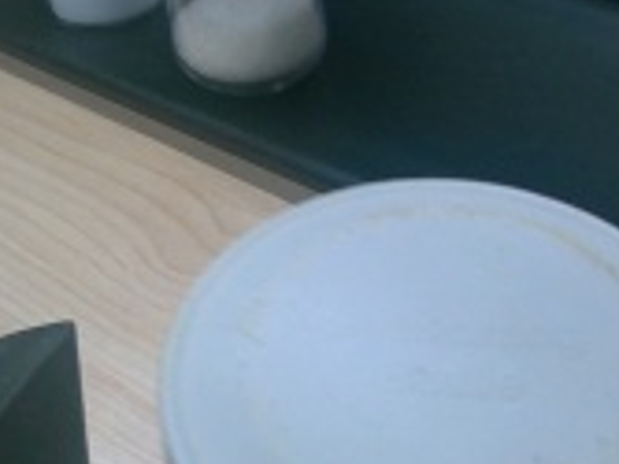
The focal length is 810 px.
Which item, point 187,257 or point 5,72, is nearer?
point 187,257

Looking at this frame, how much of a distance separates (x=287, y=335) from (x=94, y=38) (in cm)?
37.0

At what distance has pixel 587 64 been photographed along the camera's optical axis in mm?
393

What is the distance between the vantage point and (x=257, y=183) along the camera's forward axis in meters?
0.357

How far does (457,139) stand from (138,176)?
0.141m

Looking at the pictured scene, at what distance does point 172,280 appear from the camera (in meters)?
0.311

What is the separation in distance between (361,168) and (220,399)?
9.88 inches

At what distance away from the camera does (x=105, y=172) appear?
1.214ft

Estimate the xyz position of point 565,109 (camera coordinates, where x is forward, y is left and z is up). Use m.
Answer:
(0.366, -0.115, 0.055)

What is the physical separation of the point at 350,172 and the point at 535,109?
94 millimetres

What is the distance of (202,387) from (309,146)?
26.2 cm

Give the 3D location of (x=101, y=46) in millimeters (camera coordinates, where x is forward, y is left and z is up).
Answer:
(433, 107, 95)

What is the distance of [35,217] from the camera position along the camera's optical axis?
0.350 metres

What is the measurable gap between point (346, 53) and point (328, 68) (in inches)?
0.67

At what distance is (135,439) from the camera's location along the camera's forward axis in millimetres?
262

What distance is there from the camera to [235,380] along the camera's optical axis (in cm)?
9.8

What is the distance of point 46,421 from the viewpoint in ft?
0.272

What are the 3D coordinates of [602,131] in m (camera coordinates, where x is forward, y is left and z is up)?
(0.352, -0.128, 0.043)

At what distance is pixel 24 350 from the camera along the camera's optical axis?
8.6cm

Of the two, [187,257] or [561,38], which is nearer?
[187,257]
